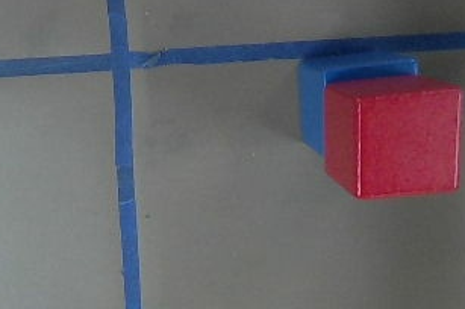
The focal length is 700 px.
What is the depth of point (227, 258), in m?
0.44
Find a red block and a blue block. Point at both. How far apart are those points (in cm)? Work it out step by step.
Red block: at (391, 126), depth ≈ 32.2 cm
Blue block: at (321, 70), depth ≈ 36.5 cm
Offset across the image ≈ 3.9 cm
Depth offset = 36.5 - 32.2 = 4.3 cm
Distance = √(offset across the image² + depth offset²) = √(3.9² + 4.3²) = 5.8 cm
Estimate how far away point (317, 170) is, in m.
0.42
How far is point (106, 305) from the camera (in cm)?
44.3
